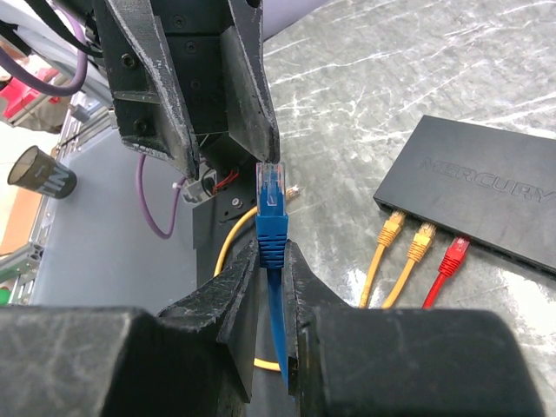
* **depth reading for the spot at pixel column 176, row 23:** 165 millimetres
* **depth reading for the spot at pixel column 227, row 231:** 423 millimetres
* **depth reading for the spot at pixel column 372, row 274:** 305 millimetres
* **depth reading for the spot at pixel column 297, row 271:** 106 millimetres
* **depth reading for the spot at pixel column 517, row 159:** 272 millimetres
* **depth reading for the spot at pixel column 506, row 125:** 314 millimetres
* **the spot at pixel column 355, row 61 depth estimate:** 457 millimetres
